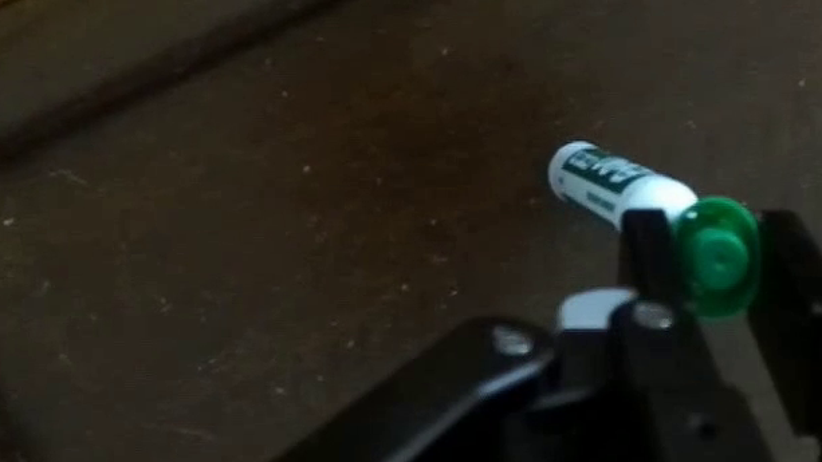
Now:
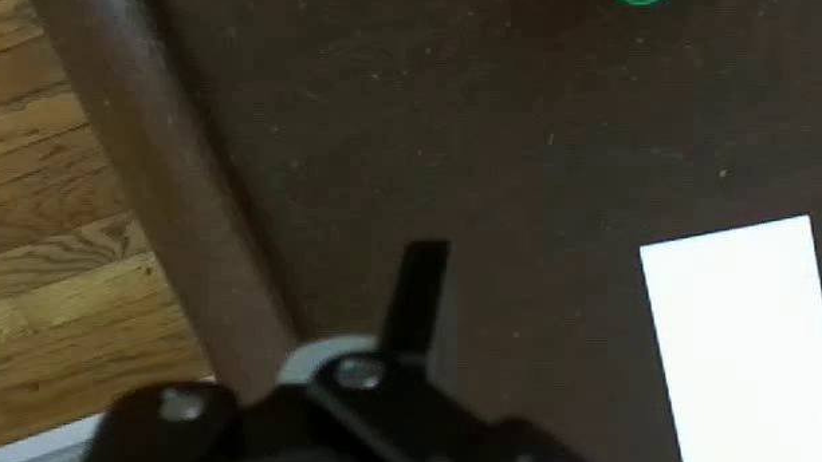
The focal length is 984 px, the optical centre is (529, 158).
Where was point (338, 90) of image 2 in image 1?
[228, 417]
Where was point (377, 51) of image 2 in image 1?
[279, 355]
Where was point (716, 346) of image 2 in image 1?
out of view
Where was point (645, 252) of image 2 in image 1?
out of view
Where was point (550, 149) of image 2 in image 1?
hidden
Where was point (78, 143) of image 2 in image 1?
out of view
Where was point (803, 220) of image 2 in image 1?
out of view
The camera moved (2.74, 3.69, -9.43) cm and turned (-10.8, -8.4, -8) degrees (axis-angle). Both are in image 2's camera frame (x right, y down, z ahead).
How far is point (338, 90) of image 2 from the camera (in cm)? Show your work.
Same point in image 1: (228, 417)
Lens distortion: small
Corrected for the turn = (228, 417) rotated by (10.8, 8.4, 8) degrees = (368, 189)
Parallax in y = 189 - 90 = 99 px
Pixels from centre = 189 - 158 = 31 px
Depth = (focal length * move down - pixels from centre * move ahead) / parallax = (984 * 3.69 - 31 * (-9.43)) / 99 = (3630.96 - (-292.33)) / 99 = 3923.29 / 99 = 39.6 cm
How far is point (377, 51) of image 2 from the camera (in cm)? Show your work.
Same point in image 1: (279, 355)
Lens distortion: small
Corrected for the turn = (279, 355) rotated by (10.8, 8.4, 8) degrees = (420, 139)
Parallax in y = 139 - 51 = 88 px
Pixels from centre = 139 - 158 = -19 px
Depth = (focal length * move down - pixels from centre * move ahead) / parallax = (984 * 3.69 - (-19) * (-9.43)) / 88 = (3630.96 - 179.17) / 88 = 3451.79 / 88 = 39.2 cm
